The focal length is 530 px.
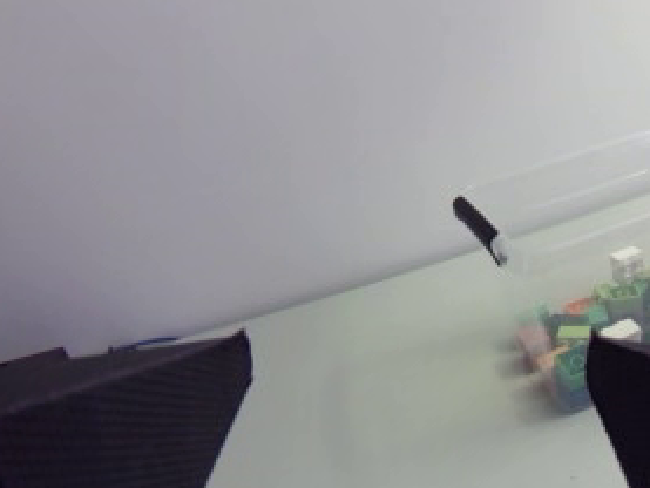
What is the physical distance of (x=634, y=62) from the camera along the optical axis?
2.258ft

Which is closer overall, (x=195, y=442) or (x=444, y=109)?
(x=195, y=442)

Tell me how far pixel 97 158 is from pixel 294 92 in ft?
1.021

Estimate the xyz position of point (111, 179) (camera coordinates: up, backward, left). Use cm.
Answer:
(9.1, -74.9, 32.2)

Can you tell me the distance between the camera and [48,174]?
0.744 m

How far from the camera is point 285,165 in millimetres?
746

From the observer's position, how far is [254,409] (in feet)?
1.938

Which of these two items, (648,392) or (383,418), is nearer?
(648,392)

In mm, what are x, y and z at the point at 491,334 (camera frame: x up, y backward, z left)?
(-104, -575, -186)

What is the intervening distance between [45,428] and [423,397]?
500 millimetres

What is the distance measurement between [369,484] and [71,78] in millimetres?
660

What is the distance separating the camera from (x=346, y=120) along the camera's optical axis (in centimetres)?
72.4

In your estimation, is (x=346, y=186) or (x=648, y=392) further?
(x=346, y=186)

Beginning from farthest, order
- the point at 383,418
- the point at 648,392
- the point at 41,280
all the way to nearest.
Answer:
the point at 41,280
the point at 383,418
the point at 648,392

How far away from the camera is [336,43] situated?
0.686 metres

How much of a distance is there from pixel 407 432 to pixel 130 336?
1.779 ft

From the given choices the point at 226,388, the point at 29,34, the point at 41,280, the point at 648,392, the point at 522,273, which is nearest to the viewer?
the point at 648,392

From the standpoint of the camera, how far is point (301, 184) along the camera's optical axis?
75.6 cm

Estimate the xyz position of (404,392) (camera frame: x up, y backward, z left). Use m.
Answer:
(-0.156, -0.534, -0.079)

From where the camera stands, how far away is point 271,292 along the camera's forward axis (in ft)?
2.672

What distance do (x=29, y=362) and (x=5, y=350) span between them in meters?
0.113

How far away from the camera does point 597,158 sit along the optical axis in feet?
1.613

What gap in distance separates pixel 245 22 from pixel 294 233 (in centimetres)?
30.9
